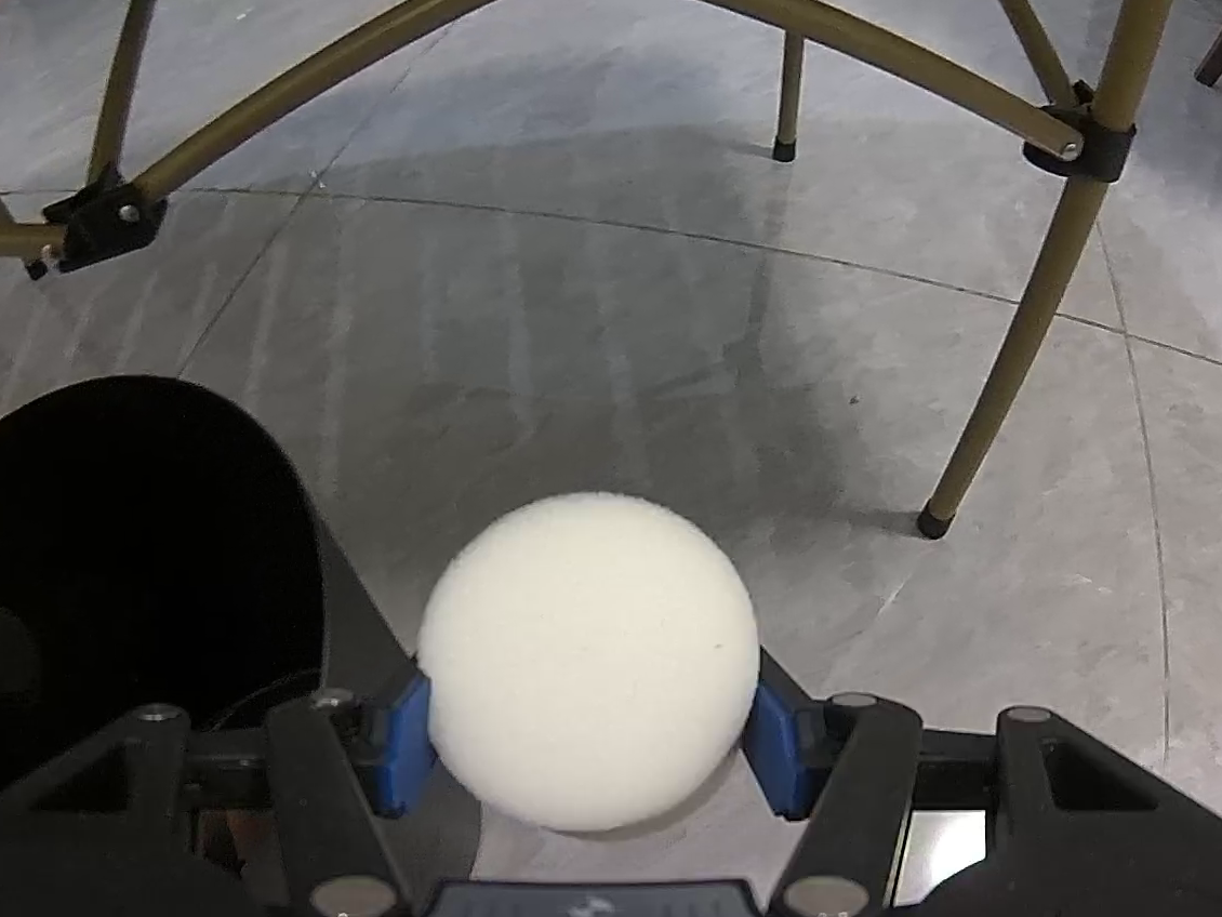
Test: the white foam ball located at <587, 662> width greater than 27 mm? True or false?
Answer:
True
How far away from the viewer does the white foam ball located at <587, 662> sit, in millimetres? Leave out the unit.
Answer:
111
